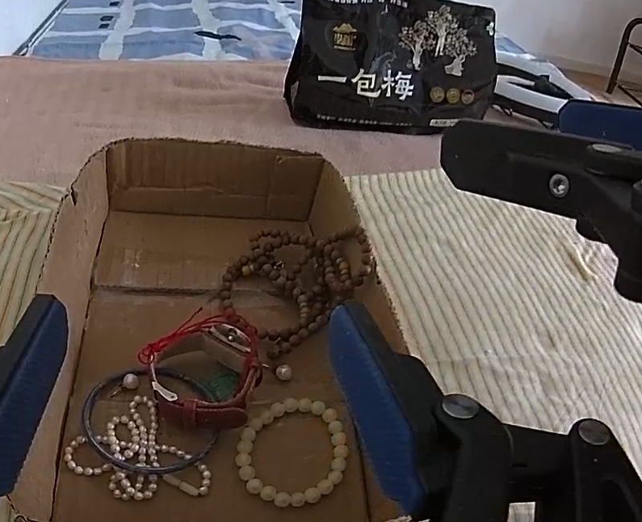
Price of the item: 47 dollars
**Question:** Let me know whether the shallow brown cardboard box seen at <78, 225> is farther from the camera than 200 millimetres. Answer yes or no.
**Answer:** Yes.

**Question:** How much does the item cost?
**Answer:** The item costs 47 dollars.

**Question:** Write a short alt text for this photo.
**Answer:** Gripper fingers over a cardboard box of bracelets, beads and a watch.

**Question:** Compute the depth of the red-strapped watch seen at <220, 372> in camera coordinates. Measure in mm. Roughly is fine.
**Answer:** 271 millimetres.

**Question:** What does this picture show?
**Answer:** An open cardboard box holding beaded jewellery, a bangle and a red-strapped watch sits on a striped cloth, with a black package behind it and blue-tipped gripper fingers in front.

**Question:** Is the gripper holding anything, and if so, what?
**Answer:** Nothing, its fingers are open

